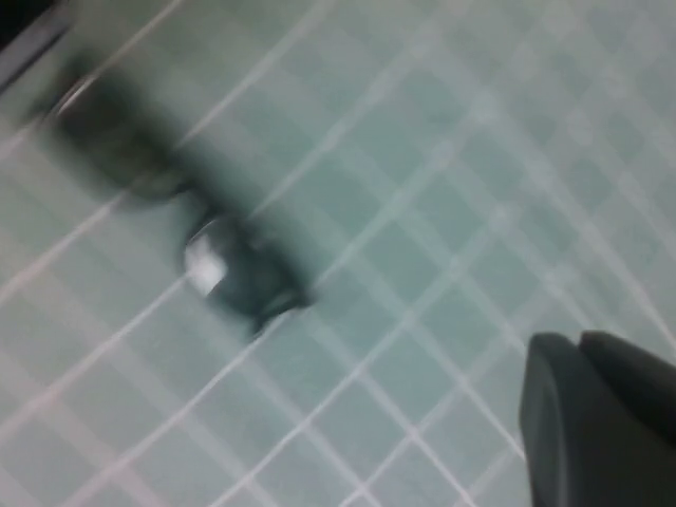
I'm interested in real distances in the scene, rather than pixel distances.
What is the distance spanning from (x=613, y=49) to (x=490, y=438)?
0.242 m

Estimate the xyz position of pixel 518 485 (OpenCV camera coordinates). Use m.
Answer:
(0.104, 0.124, 0.368)

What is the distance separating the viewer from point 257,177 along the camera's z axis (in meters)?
0.321

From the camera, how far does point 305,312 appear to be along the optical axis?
32.8 cm

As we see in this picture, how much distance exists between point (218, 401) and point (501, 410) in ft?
0.521

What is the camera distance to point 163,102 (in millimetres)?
308

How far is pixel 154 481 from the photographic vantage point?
0.310 m

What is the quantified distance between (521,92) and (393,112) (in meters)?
0.080

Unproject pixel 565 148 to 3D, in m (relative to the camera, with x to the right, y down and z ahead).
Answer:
(0.134, -0.069, 0.376)

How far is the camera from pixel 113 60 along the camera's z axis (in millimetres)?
301

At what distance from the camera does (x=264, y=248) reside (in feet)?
1.053

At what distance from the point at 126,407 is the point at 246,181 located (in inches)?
4.82

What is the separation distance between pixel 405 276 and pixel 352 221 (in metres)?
0.042

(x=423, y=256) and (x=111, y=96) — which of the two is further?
(x=423, y=256)

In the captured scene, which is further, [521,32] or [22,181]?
[521,32]

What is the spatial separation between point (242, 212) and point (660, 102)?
26.9 cm

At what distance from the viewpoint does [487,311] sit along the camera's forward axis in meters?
0.359

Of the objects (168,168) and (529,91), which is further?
(529,91)

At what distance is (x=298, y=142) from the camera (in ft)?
1.076

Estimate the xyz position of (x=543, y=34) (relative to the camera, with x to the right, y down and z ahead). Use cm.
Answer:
(12.0, -13.5, 37.4)

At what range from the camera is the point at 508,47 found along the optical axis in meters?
0.367
